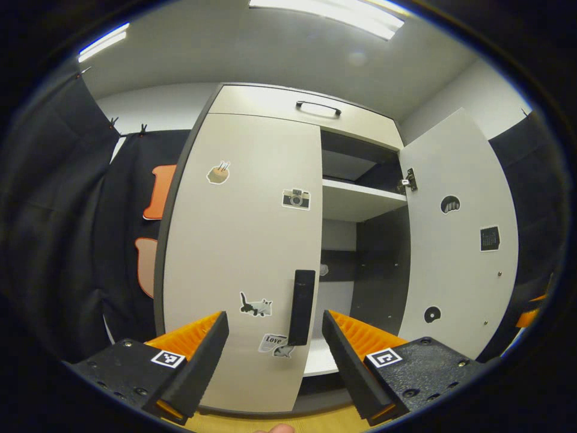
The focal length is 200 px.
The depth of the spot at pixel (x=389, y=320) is 39.4 cm.
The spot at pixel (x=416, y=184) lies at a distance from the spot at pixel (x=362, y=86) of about 177.1 cm.
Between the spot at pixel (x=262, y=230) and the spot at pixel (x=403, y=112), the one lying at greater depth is the spot at pixel (x=403, y=112).
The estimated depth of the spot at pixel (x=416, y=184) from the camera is 37.0 cm.
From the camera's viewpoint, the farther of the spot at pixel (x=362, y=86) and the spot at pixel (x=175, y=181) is the spot at pixel (x=362, y=86).
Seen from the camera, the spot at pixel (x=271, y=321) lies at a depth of 27.0 cm.
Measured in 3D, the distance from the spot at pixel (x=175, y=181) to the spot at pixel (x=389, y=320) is 61.8 cm.
